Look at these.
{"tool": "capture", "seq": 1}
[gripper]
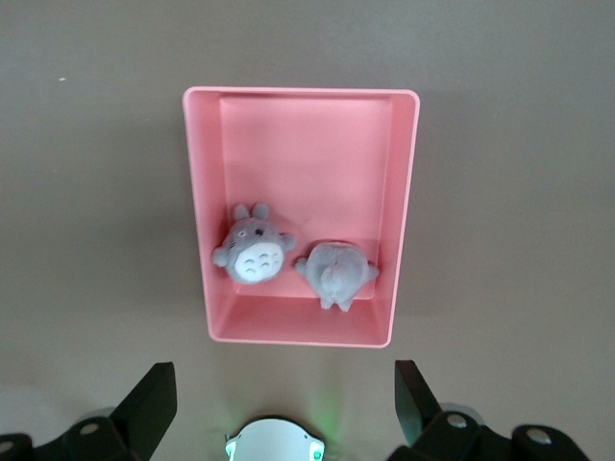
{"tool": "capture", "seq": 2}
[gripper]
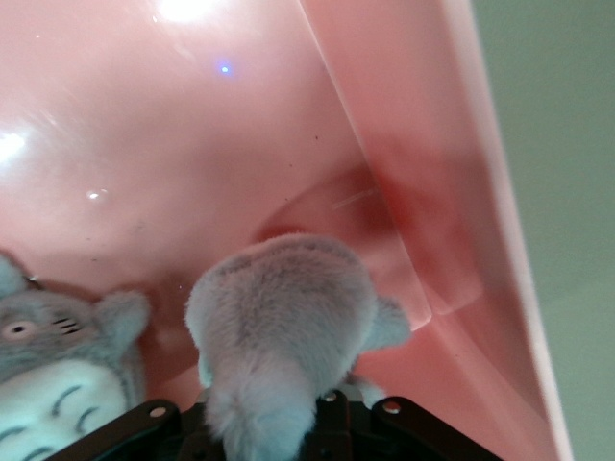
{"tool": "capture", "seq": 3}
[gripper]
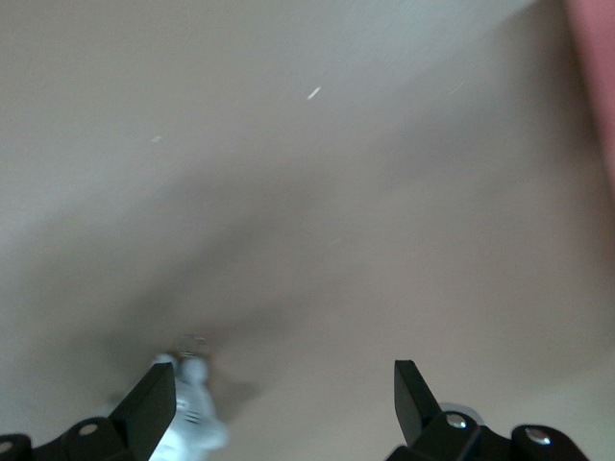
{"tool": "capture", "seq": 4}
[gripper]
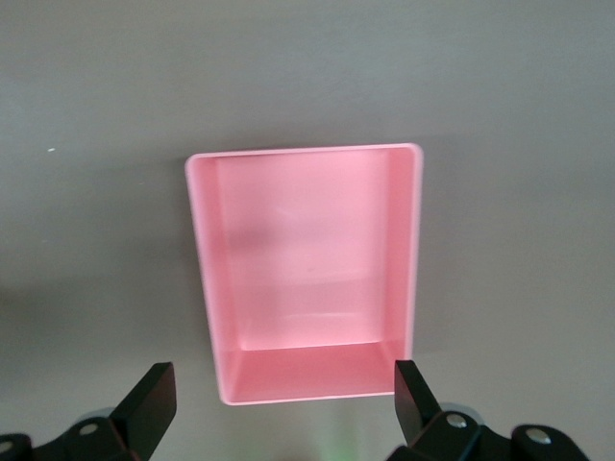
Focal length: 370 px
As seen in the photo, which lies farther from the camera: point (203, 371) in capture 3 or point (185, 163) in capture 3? point (203, 371) in capture 3
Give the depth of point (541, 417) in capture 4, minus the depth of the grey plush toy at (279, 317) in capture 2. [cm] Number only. 51.9
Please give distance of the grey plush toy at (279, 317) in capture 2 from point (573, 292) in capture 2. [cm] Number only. 19.2
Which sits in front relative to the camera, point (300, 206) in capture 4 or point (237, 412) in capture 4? point (300, 206) in capture 4
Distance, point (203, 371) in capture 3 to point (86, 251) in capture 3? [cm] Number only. 15.7
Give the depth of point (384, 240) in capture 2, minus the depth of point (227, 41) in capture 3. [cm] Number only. -9.4
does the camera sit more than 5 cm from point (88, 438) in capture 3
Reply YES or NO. YES.
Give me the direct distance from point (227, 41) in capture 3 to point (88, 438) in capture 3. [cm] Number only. 26.8
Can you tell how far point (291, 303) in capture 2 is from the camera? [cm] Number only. 12.7
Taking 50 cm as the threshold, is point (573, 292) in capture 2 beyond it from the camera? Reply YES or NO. NO.
